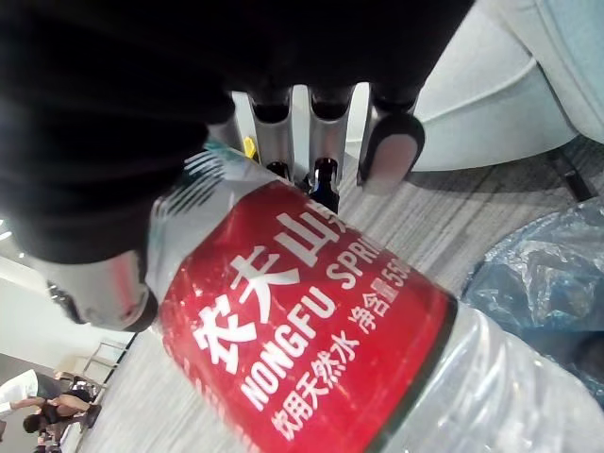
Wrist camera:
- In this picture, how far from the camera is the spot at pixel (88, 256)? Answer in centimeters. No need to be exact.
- Roughly 6 cm.
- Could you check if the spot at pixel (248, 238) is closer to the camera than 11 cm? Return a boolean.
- true
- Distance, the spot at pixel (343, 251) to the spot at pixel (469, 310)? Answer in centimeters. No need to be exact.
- About 3 cm, straight-line.
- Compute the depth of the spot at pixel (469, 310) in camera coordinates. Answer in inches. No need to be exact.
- Its depth is about 3 in.
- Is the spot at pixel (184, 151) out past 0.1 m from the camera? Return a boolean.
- false
